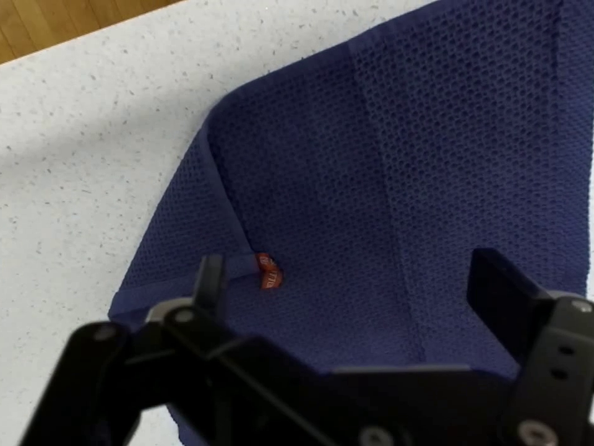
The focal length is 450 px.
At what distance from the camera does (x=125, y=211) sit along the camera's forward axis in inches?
12.09

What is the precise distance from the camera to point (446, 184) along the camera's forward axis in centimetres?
30.0

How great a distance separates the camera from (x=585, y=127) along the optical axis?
281 mm

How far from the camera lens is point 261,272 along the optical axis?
0.32m

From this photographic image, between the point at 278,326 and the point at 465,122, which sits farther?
the point at 278,326

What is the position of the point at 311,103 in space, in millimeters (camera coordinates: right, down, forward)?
(8, -72, 271)

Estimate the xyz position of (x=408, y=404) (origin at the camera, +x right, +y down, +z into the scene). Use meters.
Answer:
(0.021, 0.034, 0.088)

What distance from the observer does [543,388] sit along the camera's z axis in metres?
0.08

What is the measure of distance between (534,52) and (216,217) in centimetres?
20.9

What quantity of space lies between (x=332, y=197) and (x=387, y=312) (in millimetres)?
106

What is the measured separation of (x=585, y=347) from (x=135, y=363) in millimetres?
96

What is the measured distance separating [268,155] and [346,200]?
0.06 meters

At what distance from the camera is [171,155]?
289 millimetres

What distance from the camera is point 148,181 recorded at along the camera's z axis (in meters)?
0.30

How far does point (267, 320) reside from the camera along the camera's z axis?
35.0 centimetres

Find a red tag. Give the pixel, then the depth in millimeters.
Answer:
(270,272), 322 millimeters

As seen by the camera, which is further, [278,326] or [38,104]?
[278,326]

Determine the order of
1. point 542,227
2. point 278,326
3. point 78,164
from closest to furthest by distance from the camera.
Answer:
1. point 78,164
2. point 542,227
3. point 278,326
